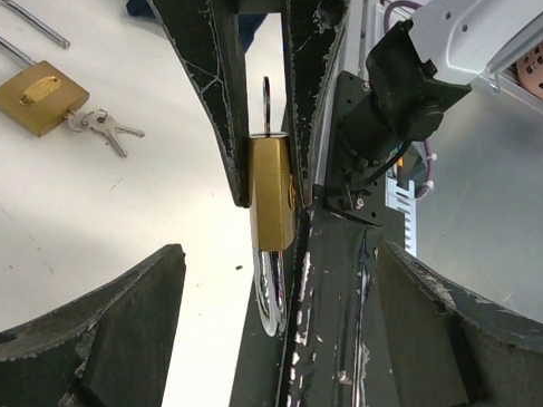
Q: Relative to the camera, is the spot at (351, 106) nearer than the spot at (277, 155)? Write 1 for yes and 0 for no.
A: 0
Q: Relative to the camera, is the spot at (424, 294) nearer than the spot at (482, 248)? Write 1 for yes and 0 for no.
A: 1
Q: Relative to the camera, is the spot at (224, 365) nearer than the spot at (452, 330)? Write 1 for yes and 0 for no.
A: 0
